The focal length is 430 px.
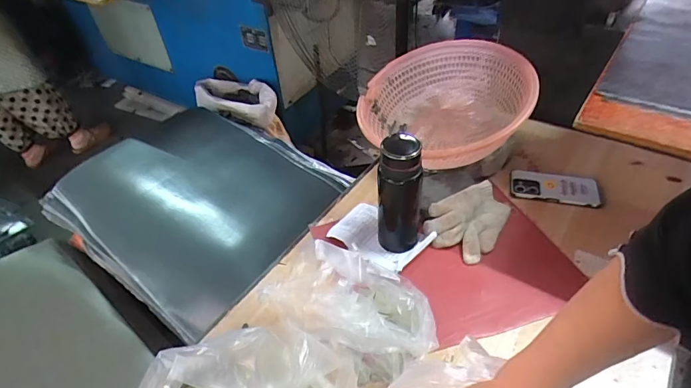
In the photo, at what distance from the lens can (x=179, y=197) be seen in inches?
51.06

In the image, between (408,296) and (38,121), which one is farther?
(38,121)

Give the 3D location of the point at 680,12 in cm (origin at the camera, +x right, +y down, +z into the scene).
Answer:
(68.2, -37.0, 87.6)

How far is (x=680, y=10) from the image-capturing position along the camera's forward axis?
0.883 meters

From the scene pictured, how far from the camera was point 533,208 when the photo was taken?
87.1cm

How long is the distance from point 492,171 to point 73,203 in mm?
1264

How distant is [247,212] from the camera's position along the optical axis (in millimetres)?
1206

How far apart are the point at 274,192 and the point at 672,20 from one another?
3.333 ft

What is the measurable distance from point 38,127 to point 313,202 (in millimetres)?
2014

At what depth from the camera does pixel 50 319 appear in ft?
3.821

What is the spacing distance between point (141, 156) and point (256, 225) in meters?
0.564

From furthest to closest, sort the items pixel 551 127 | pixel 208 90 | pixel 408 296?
pixel 208 90 → pixel 551 127 → pixel 408 296

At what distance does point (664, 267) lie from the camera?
13.46 inches

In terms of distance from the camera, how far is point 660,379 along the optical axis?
59.2 cm

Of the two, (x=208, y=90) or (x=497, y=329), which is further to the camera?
(x=208, y=90)

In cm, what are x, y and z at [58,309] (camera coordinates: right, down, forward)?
(-80.0, 32.3, 119.9)

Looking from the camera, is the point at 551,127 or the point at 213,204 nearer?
the point at 551,127

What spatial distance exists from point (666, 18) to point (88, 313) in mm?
1569

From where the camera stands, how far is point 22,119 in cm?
231.1

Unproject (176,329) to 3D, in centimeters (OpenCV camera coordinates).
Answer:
(-44.4, 35.5, 112.7)

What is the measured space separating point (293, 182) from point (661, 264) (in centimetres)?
104.3

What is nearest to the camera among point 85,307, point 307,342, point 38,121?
point 307,342

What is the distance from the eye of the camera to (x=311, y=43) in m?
1.799
